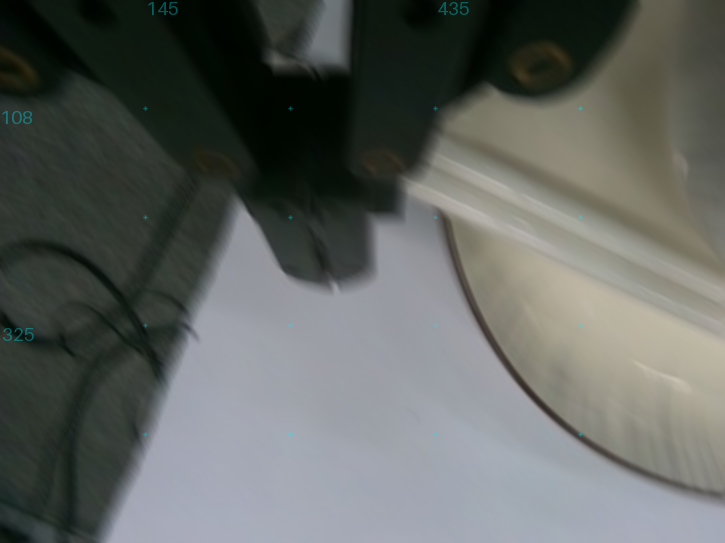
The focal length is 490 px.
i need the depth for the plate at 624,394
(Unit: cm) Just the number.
13.2
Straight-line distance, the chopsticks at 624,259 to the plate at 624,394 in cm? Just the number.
3.9
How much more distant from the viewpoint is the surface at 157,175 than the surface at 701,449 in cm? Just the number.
69.1
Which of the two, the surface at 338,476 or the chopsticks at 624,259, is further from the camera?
surface at 338,476
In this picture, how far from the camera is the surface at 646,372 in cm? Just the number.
13.6
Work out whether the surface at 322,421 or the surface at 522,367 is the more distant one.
surface at 322,421
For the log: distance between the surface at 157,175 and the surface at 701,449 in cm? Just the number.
83.8
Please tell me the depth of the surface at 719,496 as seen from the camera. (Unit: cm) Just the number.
12.1
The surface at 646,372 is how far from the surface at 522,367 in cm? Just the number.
4.5
